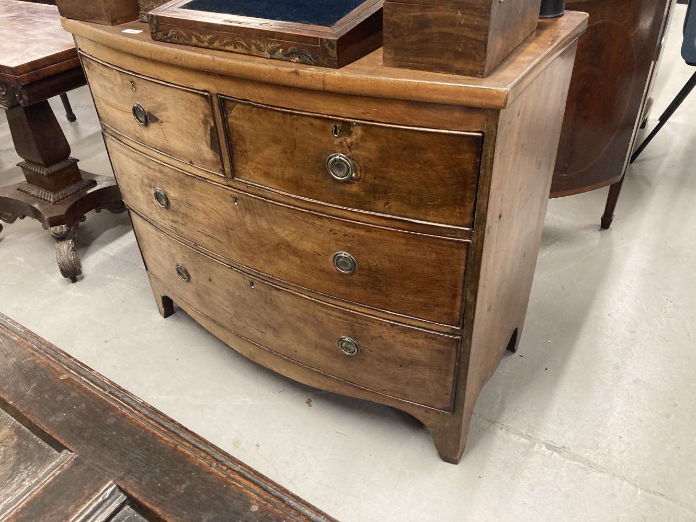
Pixel (584, 248) from the drawer front at pixel (302, 242), distance? I need it in m. A rough figure will do. Leave out the unit. 1.2
The scrolled table foot at pixel (66, 252) from pixel (469, 73), distance? I need it in m. A rough figure will do. Leave out the unit. 1.5
Pixel (430, 2) from pixel (649, 347), distance? I need it in m. A rough figure will do. Leave out the unit. 1.2
Of the two, the drawer front at pixel (302, 242) and pixel (469, 73), which is closest to the camera? pixel (469, 73)
Is the scrolled table foot at pixel (66, 252) less than 2 meters from the camera? No
